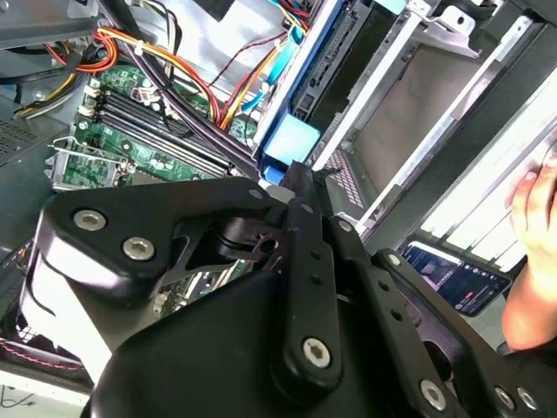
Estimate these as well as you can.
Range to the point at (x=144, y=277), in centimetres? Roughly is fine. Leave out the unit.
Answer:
7
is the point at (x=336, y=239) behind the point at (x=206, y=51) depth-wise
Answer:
No
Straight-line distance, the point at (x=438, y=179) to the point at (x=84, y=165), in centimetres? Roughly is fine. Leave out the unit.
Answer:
33
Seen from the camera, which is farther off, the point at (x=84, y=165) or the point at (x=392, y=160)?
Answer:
point at (x=84, y=165)
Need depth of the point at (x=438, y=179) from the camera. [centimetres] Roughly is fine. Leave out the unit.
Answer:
19
